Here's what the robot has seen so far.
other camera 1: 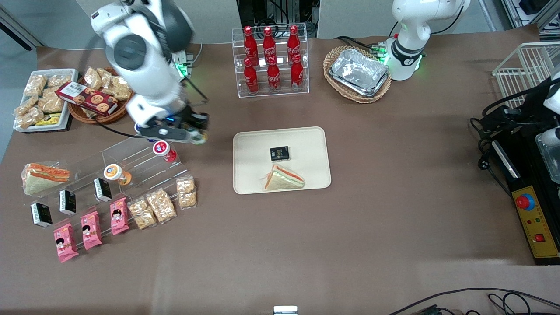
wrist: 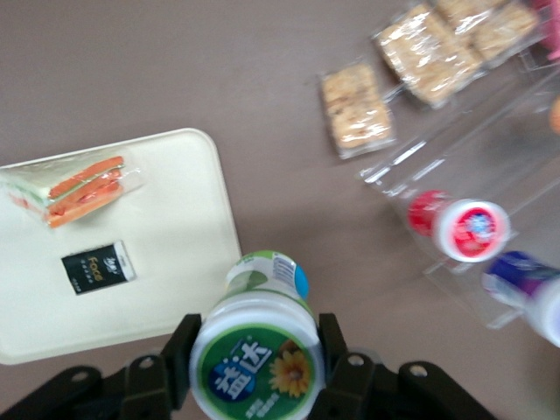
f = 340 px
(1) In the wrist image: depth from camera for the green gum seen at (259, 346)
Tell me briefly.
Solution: The green gum seen at (259, 346) sits about 12.8cm away.
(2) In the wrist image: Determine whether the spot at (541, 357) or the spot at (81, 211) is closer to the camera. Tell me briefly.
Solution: The spot at (81, 211).
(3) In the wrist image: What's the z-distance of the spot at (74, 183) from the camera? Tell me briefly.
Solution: Around 37.6cm.
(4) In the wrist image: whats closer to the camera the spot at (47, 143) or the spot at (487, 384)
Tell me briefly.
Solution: Going with the spot at (47, 143).
